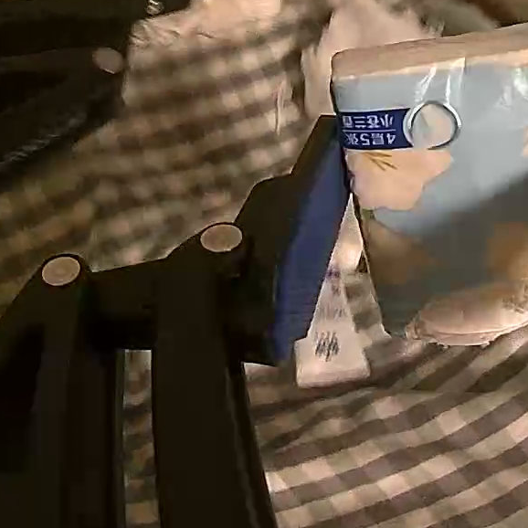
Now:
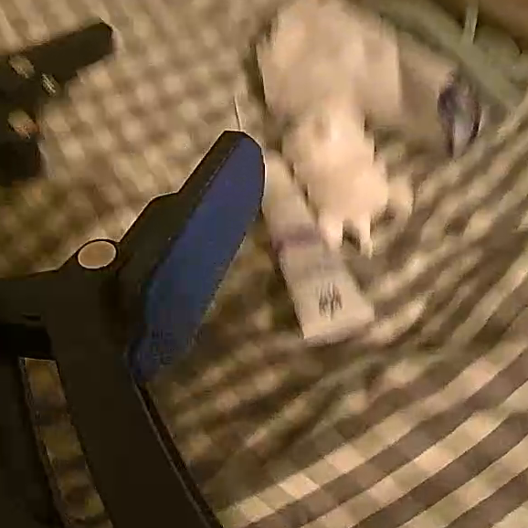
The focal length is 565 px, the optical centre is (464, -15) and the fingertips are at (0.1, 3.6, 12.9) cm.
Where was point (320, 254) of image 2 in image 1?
[328, 295]
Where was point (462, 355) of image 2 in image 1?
[444, 401]
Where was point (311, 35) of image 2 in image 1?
[364, 39]
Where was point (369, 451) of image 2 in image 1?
[339, 467]
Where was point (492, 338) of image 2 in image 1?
[476, 392]
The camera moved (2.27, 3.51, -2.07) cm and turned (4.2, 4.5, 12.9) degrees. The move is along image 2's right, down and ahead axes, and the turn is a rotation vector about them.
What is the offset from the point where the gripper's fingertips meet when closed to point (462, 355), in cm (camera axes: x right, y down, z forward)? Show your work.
In image 1: (444, 401)
Lens distortion: too large to triangulate
Estimated depth: about 19.8 cm
Right of the camera: about -0.1 cm
Down from the camera: about 15.4 cm
From the fingertips = (right, down, depth) - fingertips = (-0.1, 15.4, 19.8) - (0.1, 3.6, 12.9) = (-0.2, 11.8, 6.9) cm
Between the fingers? no
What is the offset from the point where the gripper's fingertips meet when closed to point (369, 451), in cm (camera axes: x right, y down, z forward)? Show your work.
In image 1: (339, 467)
Lens distortion: too large to triangulate
Estimated depth: about 15.1 cm
Right of the camera: about -3.5 cm
Down from the camera: about 17.0 cm
From the fingertips = (right, down, depth) - fingertips = (-3.5, 17.0, 15.1) - (0.1, 3.6, 12.9) = (-3.6, 13.4, 2.2) cm
Between the fingers? no
